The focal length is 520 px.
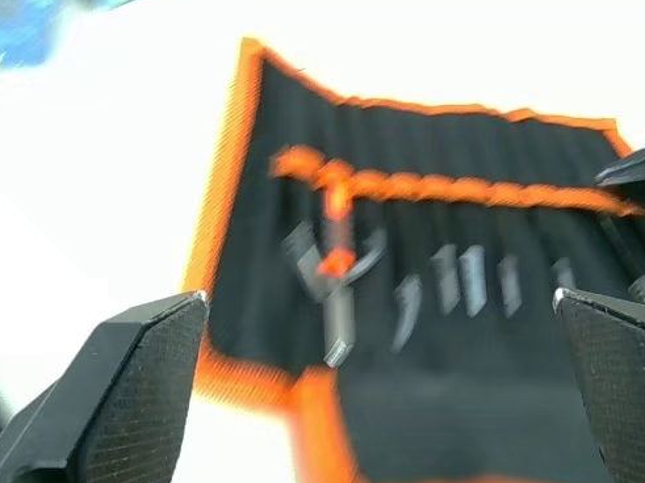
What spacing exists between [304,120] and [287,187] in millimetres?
44

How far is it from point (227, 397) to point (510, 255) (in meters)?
0.12

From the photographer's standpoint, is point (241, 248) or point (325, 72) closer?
point (241, 248)

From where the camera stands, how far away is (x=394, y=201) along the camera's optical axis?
8.49 inches

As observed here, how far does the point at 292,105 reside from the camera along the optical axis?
24.1 cm

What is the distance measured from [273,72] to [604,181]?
0.17 meters

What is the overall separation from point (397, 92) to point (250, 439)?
7.59 inches

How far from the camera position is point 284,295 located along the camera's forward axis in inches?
6.86

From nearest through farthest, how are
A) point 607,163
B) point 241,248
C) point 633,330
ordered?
point 633,330 → point 241,248 → point 607,163

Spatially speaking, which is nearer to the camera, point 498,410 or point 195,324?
point 195,324

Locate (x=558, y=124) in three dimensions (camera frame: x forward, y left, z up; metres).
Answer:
(0.272, -0.126, 0.063)

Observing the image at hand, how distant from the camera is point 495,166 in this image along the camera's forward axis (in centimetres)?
24.1

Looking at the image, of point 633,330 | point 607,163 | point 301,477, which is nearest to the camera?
point 633,330

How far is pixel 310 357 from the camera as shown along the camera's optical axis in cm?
16.2

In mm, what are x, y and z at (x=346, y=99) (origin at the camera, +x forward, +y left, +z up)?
(260, -12, 71)

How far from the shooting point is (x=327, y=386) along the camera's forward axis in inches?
6.13

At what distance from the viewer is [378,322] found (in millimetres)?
174

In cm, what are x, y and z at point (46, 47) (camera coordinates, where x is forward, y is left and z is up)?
(24.5, 12.8, 9.0)

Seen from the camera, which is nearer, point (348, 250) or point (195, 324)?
point (195, 324)

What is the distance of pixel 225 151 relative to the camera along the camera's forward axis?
0.22 metres

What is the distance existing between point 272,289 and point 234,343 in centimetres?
2.3

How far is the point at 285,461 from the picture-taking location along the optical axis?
0.461ft

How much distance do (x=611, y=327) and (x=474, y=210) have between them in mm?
143
